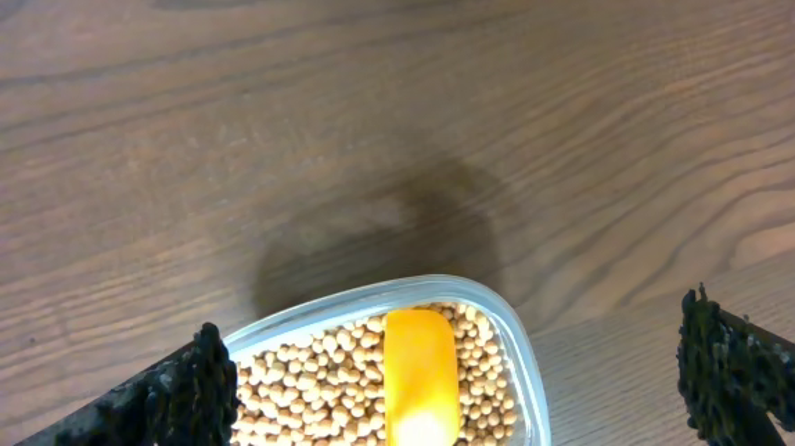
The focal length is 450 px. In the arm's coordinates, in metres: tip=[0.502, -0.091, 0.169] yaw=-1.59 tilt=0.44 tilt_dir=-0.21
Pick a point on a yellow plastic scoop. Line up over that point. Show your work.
Yellow plastic scoop: pixel (423, 410)
Going straight down, the gripper lands at: (414, 253)
Error right in the image ≈ 0.001 m
Error up in the image ≈ -0.053 m
Image right, in the arm's axes = (cos(yaw), sin(yaw)) = (cos(-1.59), sin(-1.59)) = (-0.019, -1.000)
Image up, in the arm's axes = (-sin(yaw), cos(yaw)) = (1.000, -0.019)
Move = error right × image right + error up × image up = 0.001 × (-0.019, -1.000) + (-0.053) × (1.000, -0.019) = (-0.053, 0.000) m
Target = tip + move = (0.502, -0.091) + (-0.053, 0.000) = (0.449, -0.091) m
Distance to move = √((-0.053)² + 0.000²) = 0.053 m
Already lined up (within 0.02 m)? 0.053 ≥ 0.02, so no
